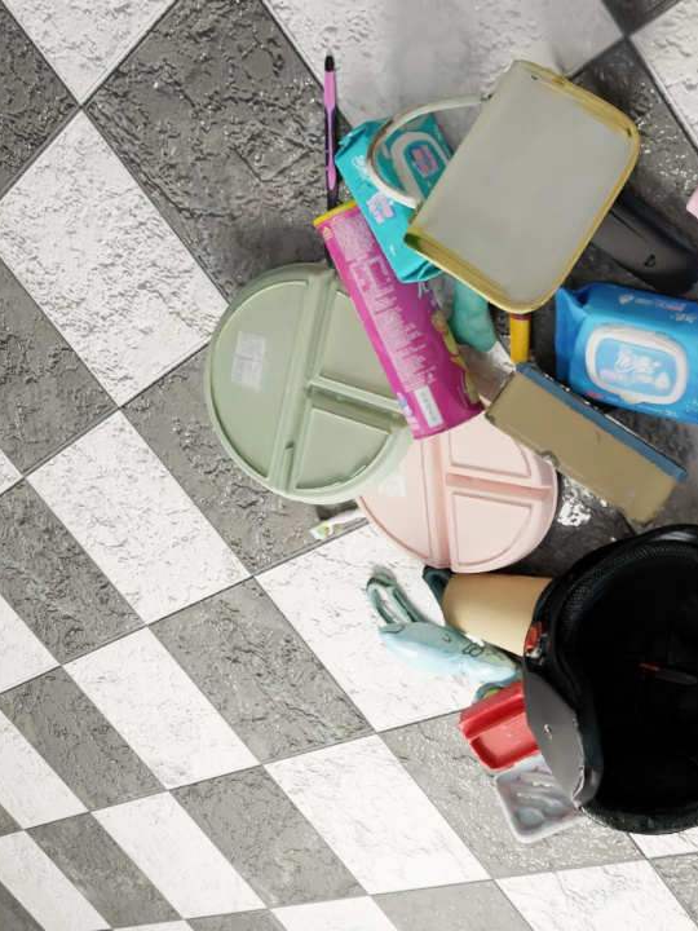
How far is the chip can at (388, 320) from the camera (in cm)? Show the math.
Edge pixels: (347, 201), (452, 428)
Actual span across the line of sight ≈ 21.6 cm
Span in the image = √((452 − 347)² + (428 − 201)²) = 250 px
Focal length ≈ 1190 px
Depth = focal length × actual span ÷ span in the image = 1190 × 21.6 ÷ 250 = 102.8 cm
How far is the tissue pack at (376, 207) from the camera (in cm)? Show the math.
Edge pixels: (361, 123), (437, 276)
Actual span across the line of sight ≈ 13.7 cm
Span in the image = √((437 − 361)² + (276 − 123)²) = 171 px
Depth = focal length × actual span ÷ span in the image = 1190 × 13.7 ÷ 171 = 95.3 cm
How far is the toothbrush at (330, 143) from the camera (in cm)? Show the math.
Edge pixels: (328, 54), (334, 208)
Actual span across the line of sight ≈ 13.4 cm
Span in the image = √((334 − 328)² + (208 − 54)²) = 154 px
Depth = focal length × actual span ÷ span in the image = 1190 × 13.4 ÷ 154 = 103.5 cm
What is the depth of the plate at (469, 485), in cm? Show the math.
Edge pixels: (521, 444), (412, 556)
Actual span across the line of sight ≈ 15.0 cm
Span in the image = √((521 − 412)² + (556 − 444)²) = 156 px
Depth = focal length × actual span ÷ span in the image = 1190 × 15.0 ÷ 156 = 114.4 cm
